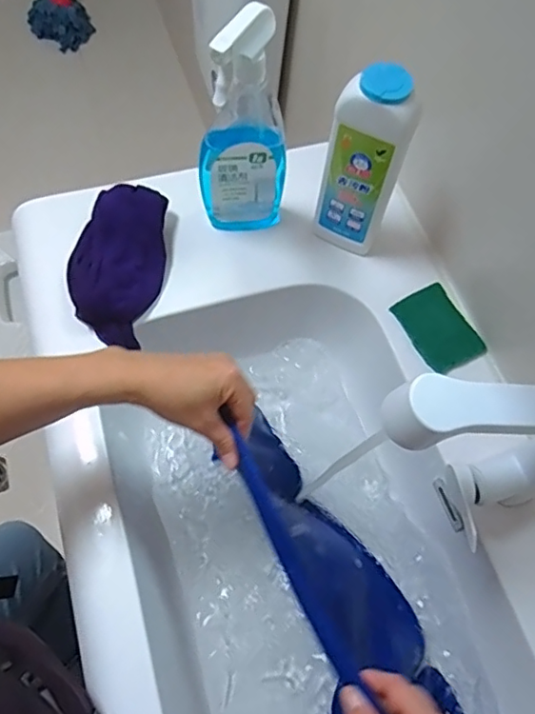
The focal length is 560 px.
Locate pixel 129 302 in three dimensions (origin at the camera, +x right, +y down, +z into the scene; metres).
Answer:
(-0.150, -0.060, 0.616)

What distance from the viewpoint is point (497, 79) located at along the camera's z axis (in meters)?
0.736

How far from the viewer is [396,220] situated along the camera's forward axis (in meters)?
0.692

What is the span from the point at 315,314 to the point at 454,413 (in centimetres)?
38.9

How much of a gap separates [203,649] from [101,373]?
13.05 inches

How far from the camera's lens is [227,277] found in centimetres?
66.7

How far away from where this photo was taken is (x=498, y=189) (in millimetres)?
768

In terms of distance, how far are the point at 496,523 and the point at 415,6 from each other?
65.7 centimetres

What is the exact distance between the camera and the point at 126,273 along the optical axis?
631 mm

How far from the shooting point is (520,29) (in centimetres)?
70.5

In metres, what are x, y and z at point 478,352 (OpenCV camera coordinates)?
(0.238, -0.005, 0.635)

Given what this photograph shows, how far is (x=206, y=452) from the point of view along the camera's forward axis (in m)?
0.698

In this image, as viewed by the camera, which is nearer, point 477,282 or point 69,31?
point 477,282

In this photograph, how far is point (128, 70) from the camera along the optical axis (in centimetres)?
206.1

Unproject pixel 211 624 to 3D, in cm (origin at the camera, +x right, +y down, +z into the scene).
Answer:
(-5.9, 28.3, 59.7)

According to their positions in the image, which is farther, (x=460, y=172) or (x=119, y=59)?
(x=119, y=59)

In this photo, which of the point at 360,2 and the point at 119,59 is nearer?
the point at 360,2

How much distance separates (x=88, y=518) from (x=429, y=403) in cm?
35.5

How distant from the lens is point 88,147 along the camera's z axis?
7.138ft

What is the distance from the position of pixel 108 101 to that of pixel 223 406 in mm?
1981

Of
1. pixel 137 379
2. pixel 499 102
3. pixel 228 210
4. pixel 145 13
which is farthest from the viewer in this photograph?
pixel 145 13

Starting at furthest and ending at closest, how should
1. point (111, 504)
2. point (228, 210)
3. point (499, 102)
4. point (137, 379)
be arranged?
point (499, 102) > point (228, 210) > point (111, 504) > point (137, 379)

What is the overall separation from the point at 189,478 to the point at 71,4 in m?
1.971
